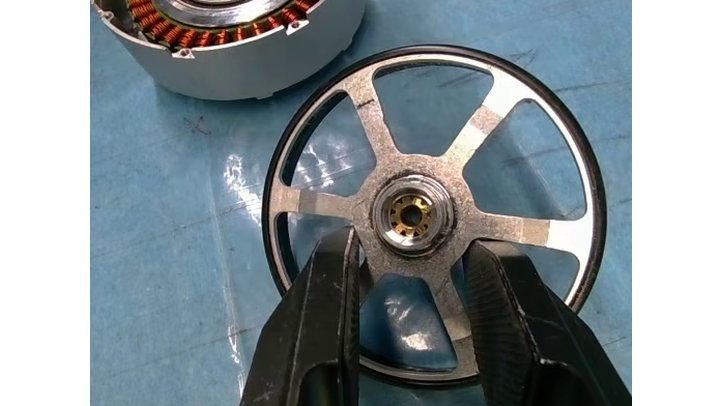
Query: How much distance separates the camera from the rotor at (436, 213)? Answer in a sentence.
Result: The depth is 9.3 cm.
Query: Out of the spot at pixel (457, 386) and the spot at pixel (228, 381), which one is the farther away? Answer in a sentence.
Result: The spot at pixel (228, 381) sits farther back.
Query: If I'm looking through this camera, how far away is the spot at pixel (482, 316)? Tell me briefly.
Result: Looks like 8.1 cm.
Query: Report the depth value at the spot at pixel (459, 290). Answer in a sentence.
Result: I'd say 9.8 cm.
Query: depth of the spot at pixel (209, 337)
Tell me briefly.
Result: Depth: 12.3 cm.
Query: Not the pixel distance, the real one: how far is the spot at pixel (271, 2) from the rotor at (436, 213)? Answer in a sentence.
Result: It's about 9.3 cm.
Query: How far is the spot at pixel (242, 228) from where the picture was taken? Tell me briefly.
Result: Around 13.4 cm.
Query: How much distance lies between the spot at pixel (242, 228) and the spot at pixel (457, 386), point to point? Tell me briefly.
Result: Straight line: 8.1 cm.
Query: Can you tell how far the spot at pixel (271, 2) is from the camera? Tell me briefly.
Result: Roughly 13.4 cm.
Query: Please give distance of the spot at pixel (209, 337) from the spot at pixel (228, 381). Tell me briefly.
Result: Straight line: 1.4 cm.
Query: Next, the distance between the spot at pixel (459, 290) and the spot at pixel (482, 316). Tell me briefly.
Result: Roughly 1.7 cm in a straight line.
